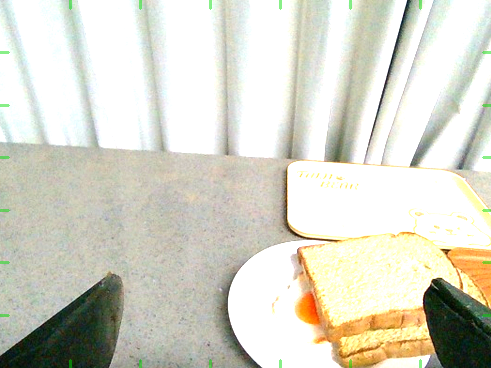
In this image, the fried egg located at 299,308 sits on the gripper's right.
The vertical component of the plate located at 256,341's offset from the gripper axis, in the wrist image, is 8.2in down.
